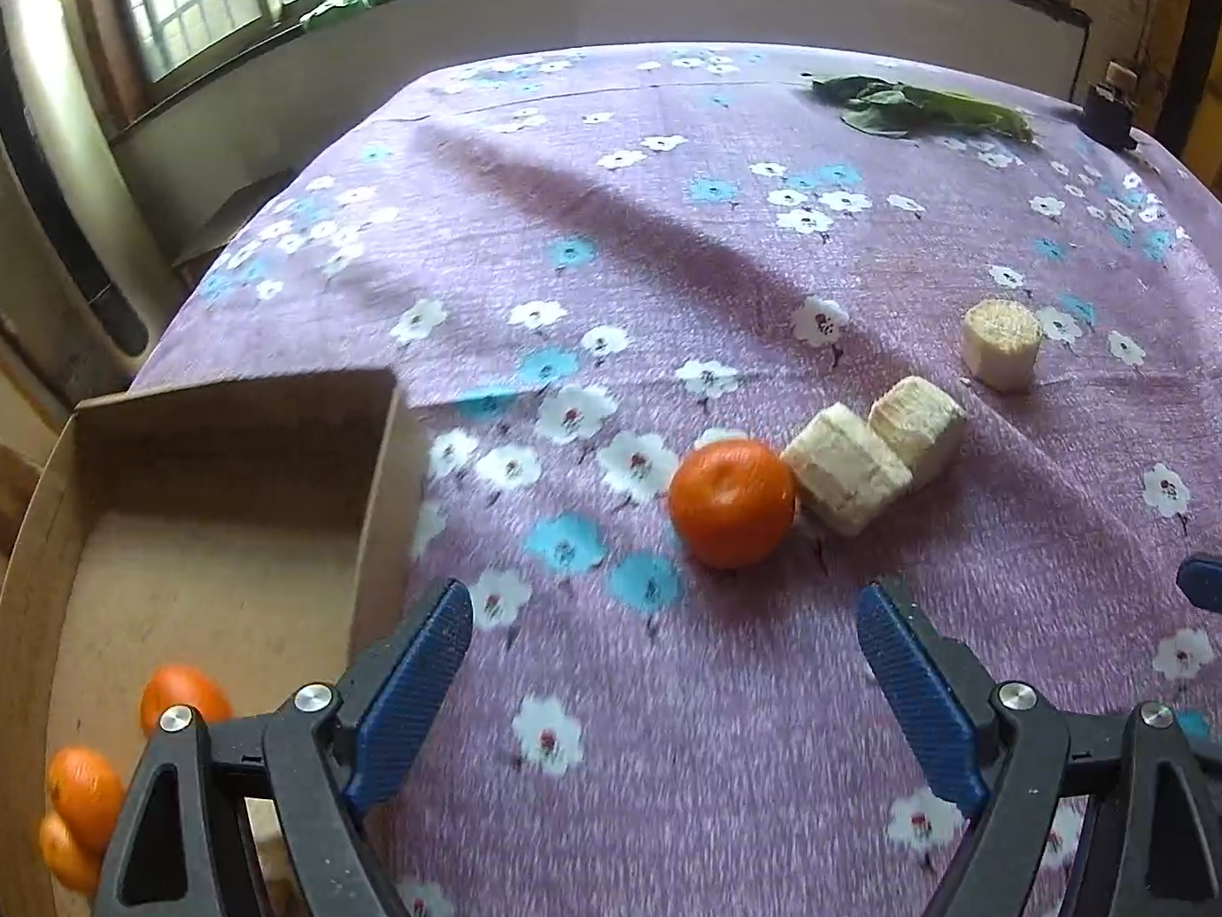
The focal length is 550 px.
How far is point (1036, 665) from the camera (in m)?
0.121
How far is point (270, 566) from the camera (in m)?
0.145
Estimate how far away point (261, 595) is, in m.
0.138
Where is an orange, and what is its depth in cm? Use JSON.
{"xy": [732, 489], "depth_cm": 13.5}
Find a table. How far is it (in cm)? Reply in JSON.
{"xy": [757, 261], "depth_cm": 19.6}
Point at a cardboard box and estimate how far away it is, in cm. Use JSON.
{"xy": [376, 474], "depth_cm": 13.3}
